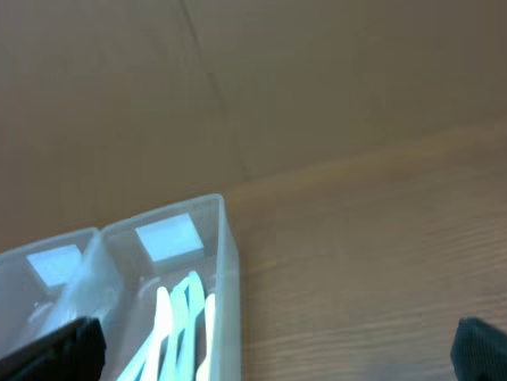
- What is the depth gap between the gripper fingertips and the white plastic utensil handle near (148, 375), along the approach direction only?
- 0.214 meters
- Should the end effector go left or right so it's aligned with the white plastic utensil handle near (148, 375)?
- left
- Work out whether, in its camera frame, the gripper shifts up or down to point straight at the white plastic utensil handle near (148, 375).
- down
